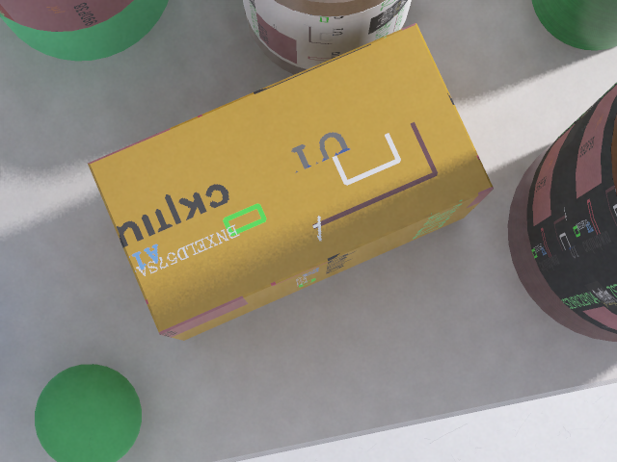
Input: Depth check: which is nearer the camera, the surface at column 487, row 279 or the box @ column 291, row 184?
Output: the box @ column 291, row 184
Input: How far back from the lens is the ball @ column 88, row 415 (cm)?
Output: around 40.1 centimetres
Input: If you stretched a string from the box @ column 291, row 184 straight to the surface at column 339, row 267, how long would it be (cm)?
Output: around 5.6 centimetres
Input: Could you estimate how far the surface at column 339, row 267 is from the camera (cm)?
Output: around 42.0 centimetres
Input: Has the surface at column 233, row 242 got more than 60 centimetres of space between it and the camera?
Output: no
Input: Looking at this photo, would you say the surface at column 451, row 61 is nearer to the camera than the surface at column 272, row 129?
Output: no
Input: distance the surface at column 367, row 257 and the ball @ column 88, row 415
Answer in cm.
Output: around 12.1 centimetres
